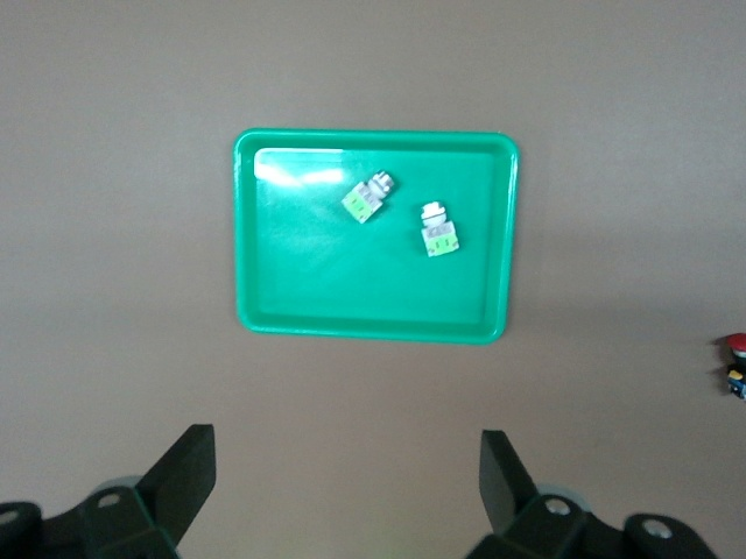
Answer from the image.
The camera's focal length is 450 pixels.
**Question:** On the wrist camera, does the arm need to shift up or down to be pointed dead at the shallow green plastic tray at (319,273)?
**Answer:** Up.

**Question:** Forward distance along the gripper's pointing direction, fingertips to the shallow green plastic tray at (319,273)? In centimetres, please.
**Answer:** 42.3 cm.

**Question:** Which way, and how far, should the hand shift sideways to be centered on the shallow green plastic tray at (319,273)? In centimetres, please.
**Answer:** Left by 6.3 cm.

